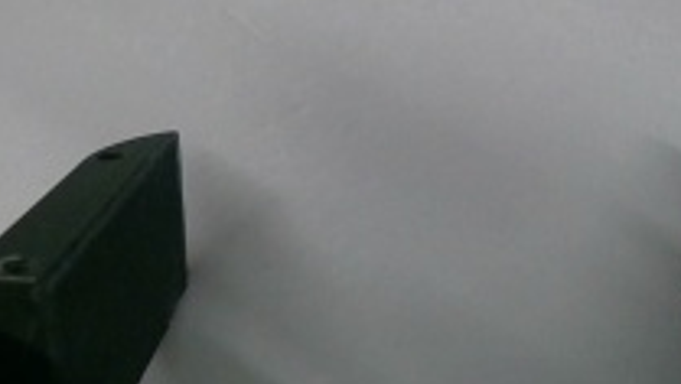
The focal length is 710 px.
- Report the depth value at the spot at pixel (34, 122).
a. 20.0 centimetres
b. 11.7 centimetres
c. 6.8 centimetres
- b.
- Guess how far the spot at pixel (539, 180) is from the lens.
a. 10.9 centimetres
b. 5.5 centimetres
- a.
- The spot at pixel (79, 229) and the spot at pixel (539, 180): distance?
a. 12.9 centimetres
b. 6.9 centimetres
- b.
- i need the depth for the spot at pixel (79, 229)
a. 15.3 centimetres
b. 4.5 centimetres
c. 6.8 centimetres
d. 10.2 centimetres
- c.
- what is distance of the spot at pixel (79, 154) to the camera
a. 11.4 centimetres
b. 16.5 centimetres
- a.
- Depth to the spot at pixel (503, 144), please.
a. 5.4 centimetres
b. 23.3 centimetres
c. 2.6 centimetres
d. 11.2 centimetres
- d.
